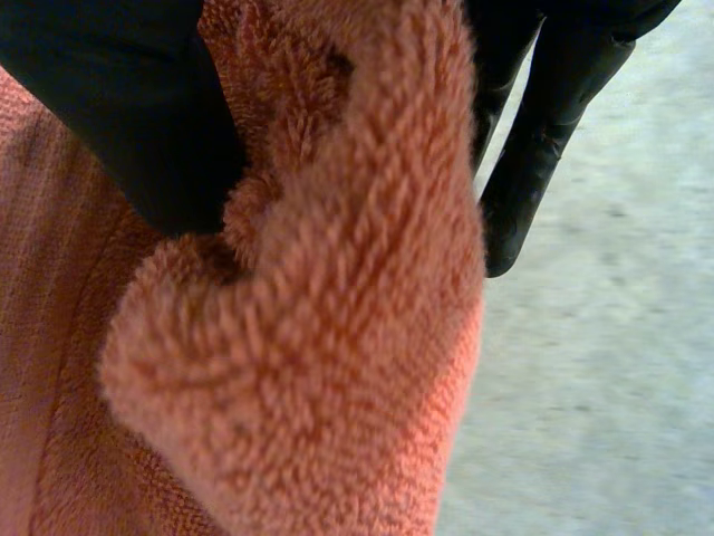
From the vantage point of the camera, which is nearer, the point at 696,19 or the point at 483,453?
the point at 483,453

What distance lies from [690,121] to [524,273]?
0.891 feet

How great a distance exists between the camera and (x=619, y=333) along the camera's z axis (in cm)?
45.5

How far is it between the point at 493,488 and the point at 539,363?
0.13m

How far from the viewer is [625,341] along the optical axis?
0.45 m

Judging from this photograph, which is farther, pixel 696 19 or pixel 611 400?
pixel 696 19

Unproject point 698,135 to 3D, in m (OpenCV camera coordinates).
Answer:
(0.398, -0.148, 0.501)

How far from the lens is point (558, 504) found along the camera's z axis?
41.9 cm

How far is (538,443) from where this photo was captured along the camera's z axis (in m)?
0.43

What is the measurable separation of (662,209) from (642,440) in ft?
0.81

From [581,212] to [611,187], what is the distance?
0.157ft

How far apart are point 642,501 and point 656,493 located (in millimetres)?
16

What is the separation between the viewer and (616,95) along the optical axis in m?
0.52

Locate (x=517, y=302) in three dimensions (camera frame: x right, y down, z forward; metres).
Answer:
(0.176, 0.040, 0.472)

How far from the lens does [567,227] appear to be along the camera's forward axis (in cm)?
48.8

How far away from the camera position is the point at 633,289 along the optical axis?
1.525 feet

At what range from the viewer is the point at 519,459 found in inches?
17.04

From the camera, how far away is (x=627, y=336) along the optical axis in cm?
45.3

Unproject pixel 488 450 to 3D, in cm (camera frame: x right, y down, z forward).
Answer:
(13.5, 18.6, 43.7)

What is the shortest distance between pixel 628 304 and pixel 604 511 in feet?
0.68
